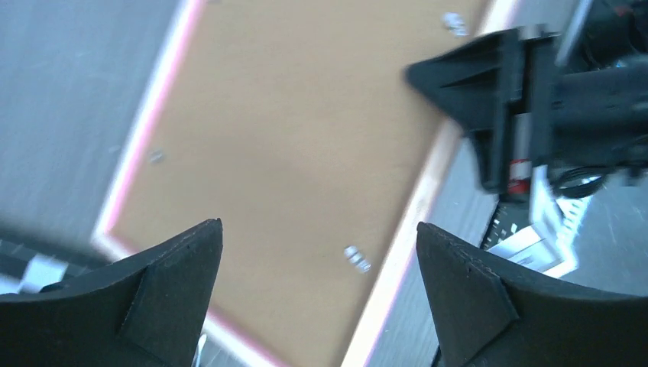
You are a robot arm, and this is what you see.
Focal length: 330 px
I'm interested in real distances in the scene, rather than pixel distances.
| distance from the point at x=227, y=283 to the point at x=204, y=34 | 262 millimetres. |
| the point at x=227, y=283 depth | 312 millimetres. |
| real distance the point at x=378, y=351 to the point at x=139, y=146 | 412 millimetres. |
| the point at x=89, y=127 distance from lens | 386 millimetres. |
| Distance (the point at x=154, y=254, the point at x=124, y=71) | 376 millimetres. |
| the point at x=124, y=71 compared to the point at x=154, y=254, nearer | The point at x=154, y=254. |
